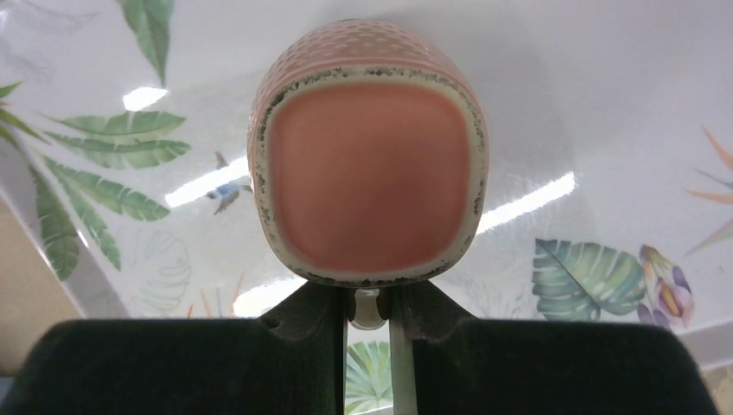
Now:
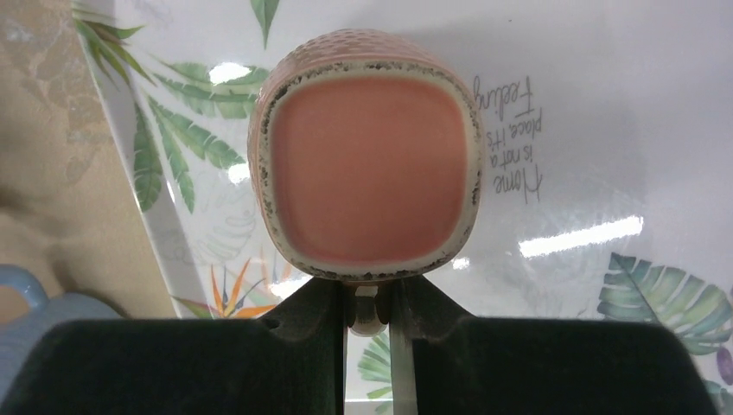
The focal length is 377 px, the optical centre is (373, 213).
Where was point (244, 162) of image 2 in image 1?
[166, 209]
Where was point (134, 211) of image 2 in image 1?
[52, 280]
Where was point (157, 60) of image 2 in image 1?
[46, 117]
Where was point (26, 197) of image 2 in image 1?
out of view
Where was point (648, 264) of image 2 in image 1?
[568, 243]
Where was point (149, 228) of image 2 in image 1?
[74, 296]
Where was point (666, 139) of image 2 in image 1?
[564, 129]
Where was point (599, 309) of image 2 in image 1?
[534, 292]
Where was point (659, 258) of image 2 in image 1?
[576, 237]
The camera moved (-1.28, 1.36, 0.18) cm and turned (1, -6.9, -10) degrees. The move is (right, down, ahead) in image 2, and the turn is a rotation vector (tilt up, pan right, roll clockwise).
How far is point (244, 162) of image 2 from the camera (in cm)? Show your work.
Same point in image 1: (166, 209)
Lens distortion: small
With the camera's turn undone = (166, 209) rotated by (-1, 6.9, 10) degrees = (225, 186)
Parallax in y = 186 − 162 = 24 px
Pixels from centre = 186 − 213 = -27 px
Depth = (focal length × move down − pixels from centre × move ahead) / parallax = (377 × 1.36 − (-27) × 0.18) / 24 = (512.72 − (-4.86)) / 24 = 517.58 / 24 = 21.6 cm
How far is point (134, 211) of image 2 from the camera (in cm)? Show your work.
Same point in image 1: (52, 280)
Lens distortion: small
With the camera's turn undone = (52, 280) rotated by (-1, 6.9, 10) degrees = (116, 232)
Parallax in y = 232 − 211 = 21 px
Pixels from centre = 232 − 213 = 19 px
Depth = (focal length × move down − pixels from centre × move ahead) / parallax = (377 × 1.36 − 19 × 0.18) / 21 = (512.72 − 3.42) / 21 = 509.3 / 21 = 24.3 cm
